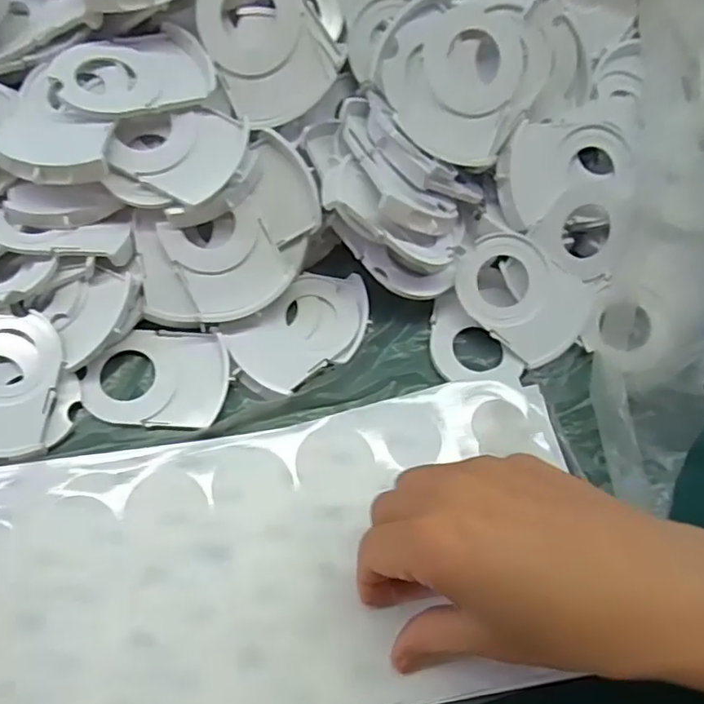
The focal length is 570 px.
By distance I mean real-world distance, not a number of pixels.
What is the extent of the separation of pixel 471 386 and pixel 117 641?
0.699 feet

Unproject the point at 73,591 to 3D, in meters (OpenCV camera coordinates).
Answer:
(-0.125, 0.108, 0.242)

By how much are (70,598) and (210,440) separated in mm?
96

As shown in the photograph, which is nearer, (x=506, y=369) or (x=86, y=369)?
(x=86, y=369)

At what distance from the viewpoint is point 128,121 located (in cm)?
29.6

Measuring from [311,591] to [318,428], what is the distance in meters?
0.081

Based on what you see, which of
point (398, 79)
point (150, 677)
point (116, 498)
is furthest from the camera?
point (398, 79)

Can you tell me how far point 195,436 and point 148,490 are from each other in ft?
0.118

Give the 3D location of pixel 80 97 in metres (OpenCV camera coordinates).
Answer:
(-0.135, -0.125, 0.285)

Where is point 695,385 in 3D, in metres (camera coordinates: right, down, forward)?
(0.168, 0.017, 0.295)

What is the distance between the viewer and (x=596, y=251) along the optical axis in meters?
0.355

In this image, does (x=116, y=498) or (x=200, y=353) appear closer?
(x=116, y=498)

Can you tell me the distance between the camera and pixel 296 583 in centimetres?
25.4

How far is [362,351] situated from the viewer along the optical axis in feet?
1.048

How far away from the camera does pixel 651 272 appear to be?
0.339 metres

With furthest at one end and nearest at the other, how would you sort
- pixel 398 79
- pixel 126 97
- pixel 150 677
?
pixel 398 79, pixel 126 97, pixel 150 677

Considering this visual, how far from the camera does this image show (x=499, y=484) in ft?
0.696

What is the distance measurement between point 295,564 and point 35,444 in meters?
0.142

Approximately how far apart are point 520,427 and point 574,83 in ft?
0.679

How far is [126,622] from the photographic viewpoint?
0.790ft

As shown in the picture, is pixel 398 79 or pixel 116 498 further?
pixel 398 79

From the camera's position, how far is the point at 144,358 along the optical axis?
1.003 ft

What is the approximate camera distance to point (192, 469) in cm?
27.6
